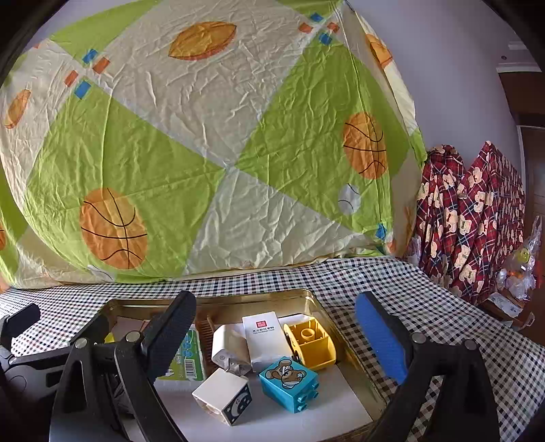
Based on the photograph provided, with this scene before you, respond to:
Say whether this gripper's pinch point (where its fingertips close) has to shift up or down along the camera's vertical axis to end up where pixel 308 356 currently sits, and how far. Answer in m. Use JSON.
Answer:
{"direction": "down", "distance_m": 0.072}

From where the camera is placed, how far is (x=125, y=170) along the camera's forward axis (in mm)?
288

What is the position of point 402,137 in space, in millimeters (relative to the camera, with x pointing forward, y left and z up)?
(468, -360, 273)

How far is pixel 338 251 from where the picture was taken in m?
0.450

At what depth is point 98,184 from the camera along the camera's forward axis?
27.3 centimetres

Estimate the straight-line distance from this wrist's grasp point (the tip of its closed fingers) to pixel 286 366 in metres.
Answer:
0.080

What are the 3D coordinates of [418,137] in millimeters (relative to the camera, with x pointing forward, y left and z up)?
(449, -411, 276)

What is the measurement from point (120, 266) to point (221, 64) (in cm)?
43.4

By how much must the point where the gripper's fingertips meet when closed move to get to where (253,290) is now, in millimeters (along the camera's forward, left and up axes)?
(223, 37, -62)

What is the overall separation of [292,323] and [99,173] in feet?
1.341

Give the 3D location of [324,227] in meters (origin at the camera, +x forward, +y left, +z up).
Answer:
(0.425, -0.102, 0.013)

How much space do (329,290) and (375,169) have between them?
0.291m

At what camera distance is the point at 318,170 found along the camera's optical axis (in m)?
0.396

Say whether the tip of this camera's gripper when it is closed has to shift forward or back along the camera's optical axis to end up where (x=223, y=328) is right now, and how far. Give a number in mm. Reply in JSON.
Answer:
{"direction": "forward", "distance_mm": 68}

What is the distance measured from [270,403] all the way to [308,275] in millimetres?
269

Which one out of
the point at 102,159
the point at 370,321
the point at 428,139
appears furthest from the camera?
the point at 428,139

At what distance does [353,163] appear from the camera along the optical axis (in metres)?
0.414

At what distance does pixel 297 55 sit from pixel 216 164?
1.002 ft

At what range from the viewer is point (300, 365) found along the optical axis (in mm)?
151

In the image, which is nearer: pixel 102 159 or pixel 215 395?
pixel 215 395

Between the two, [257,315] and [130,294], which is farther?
[130,294]

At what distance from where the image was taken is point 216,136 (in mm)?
328

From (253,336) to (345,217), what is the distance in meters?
0.325

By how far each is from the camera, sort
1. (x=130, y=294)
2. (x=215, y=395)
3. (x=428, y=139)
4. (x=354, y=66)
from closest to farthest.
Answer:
(x=215, y=395) < (x=130, y=294) < (x=354, y=66) < (x=428, y=139)

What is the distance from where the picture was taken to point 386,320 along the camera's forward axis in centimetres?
7.9

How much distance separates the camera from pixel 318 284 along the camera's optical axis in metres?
0.361

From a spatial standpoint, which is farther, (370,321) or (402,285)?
(402,285)
